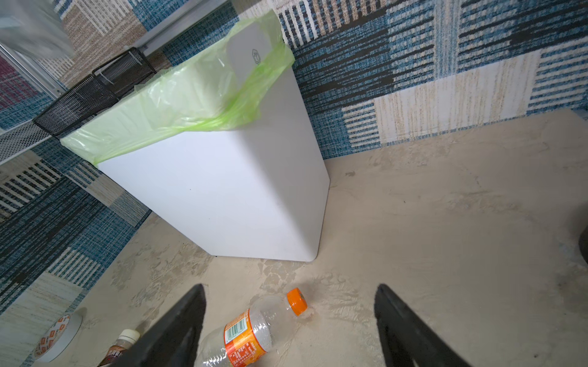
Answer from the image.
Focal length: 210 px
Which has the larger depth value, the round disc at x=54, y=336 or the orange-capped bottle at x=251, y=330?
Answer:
the round disc
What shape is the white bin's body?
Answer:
It is a box shape with flat sides that taper towards the base.
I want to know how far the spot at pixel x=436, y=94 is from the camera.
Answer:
407 mm
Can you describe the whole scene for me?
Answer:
A white bin lined with a light green bag stands on a beige, stone-look floor, with a clear bottle with an orange cap lying in front of it. Blue, cream and brown patterned carpet runs along the back and left, and a black mesh basket is by the bin. Two dark, blurry gripper fingers reach in from the bottom edge.
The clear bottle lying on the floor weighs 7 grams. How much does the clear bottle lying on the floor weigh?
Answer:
7 grams
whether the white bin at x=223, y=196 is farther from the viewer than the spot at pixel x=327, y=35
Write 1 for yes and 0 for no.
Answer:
0
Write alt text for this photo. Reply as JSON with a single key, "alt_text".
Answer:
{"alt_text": "A white bin with a pale green liner stands on a beige floor near a clear plastic bottle lying on its side, with patterned blue and cream carpet behind."}
